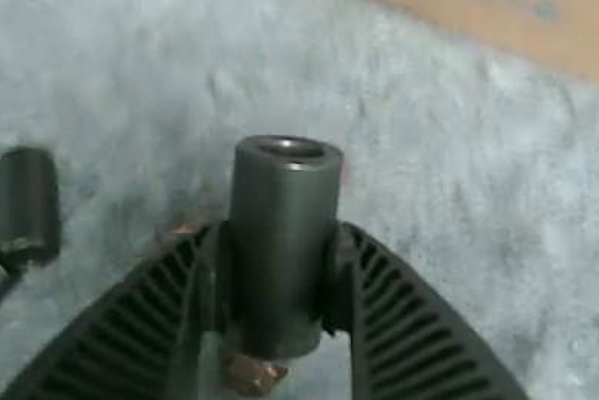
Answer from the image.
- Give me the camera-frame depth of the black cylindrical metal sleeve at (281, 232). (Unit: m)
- 0.116 m.
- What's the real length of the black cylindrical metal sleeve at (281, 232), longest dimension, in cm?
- 4.0 cm.
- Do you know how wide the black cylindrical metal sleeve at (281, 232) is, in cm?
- 1.7 cm.
